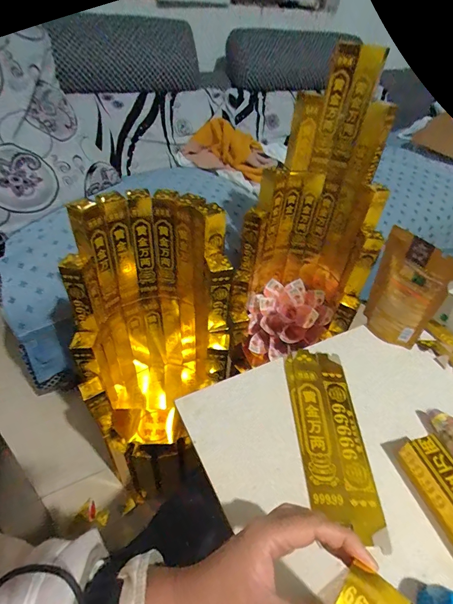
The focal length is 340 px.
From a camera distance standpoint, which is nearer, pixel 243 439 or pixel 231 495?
pixel 231 495

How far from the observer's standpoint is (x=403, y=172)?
135.0 centimetres

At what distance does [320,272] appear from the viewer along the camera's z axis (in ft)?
3.025

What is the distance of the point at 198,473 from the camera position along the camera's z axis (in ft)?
2.482

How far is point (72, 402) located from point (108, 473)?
0.270 metres

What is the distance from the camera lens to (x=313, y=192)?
2.586ft

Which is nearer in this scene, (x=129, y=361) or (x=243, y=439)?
(x=243, y=439)

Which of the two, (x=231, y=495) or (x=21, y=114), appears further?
(x=21, y=114)

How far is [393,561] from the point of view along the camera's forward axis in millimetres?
372

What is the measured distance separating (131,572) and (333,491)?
10.00 inches

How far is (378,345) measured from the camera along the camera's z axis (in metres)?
0.605

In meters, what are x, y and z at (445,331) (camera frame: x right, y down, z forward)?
(0.416, 0.056, 0.648)

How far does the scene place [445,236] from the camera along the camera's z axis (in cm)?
134.6

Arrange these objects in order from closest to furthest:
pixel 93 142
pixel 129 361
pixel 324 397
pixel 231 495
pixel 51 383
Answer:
pixel 231 495
pixel 324 397
pixel 129 361
pixel 51 383
pixel 93 142

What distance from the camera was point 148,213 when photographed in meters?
0.634

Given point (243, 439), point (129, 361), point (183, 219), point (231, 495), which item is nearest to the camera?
point (231, 495)

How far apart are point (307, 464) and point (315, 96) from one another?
2.119ft

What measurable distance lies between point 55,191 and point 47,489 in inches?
32.91

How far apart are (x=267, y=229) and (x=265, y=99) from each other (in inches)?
37.17

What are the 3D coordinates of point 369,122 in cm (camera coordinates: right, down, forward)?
(27.8, -34.8, 66.1)

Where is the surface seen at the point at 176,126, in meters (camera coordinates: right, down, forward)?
(-0.184, -0.653, 1.268)

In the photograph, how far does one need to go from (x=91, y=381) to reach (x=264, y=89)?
1.391 m

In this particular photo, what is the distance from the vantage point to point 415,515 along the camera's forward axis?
41.1 centimetres
